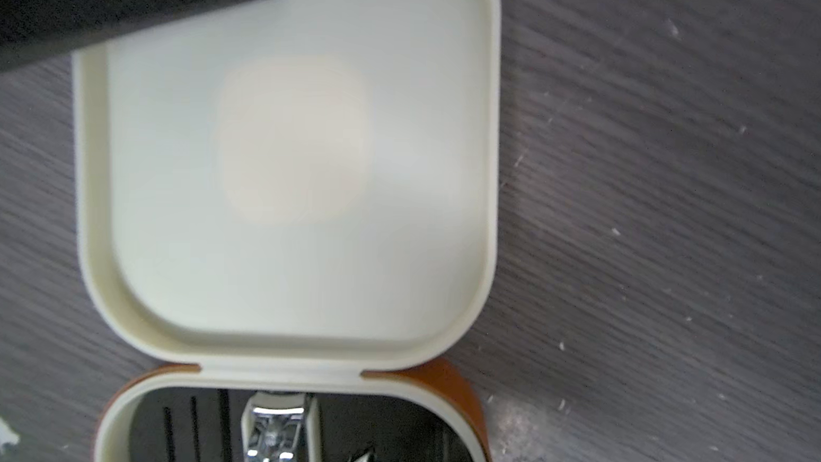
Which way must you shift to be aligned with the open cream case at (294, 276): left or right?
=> left
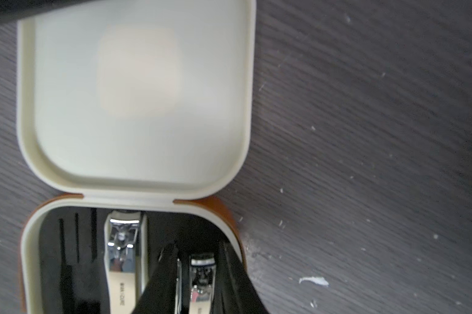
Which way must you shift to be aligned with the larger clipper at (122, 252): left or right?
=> left
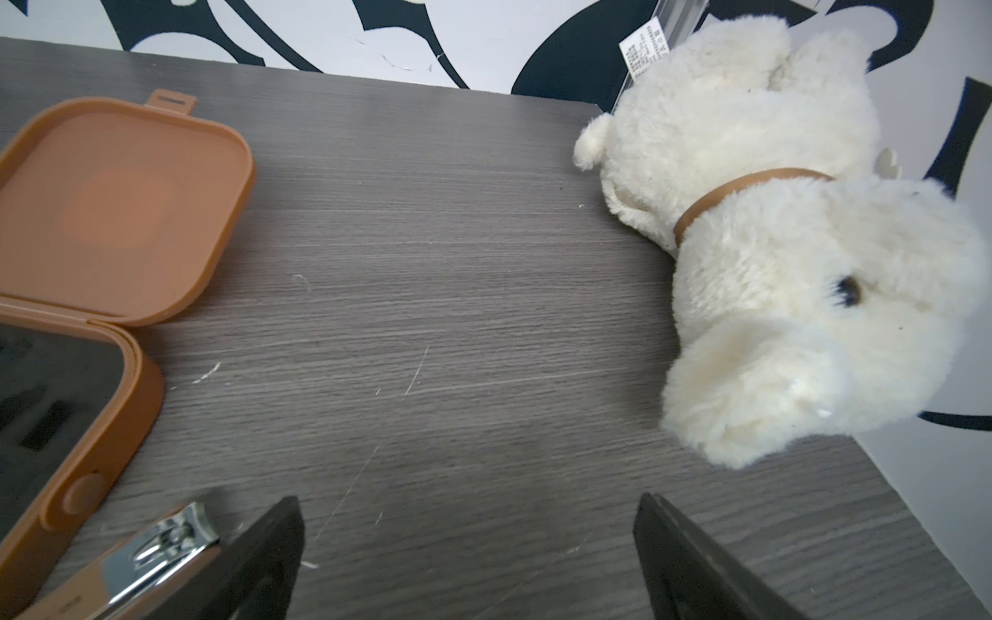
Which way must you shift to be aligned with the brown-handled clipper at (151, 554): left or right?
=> left
